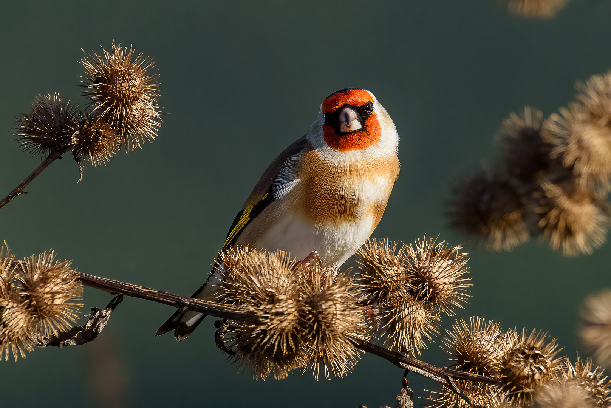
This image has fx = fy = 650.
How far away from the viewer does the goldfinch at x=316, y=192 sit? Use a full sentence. The camera sees the goldfinch at x=316, y=192 at a depth of 27.8 cm.
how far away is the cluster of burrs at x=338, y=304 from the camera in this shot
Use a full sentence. The distance between the lens and the cluster of burrs at x=338, y=304 is 19.7 cm.
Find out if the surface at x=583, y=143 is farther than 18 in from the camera No.
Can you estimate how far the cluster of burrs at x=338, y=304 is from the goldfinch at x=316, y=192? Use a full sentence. As the crow flies, the goldfinch at x=316, y=192 to the cluster of burrs at x=338, y=304 is 8.8 cm.
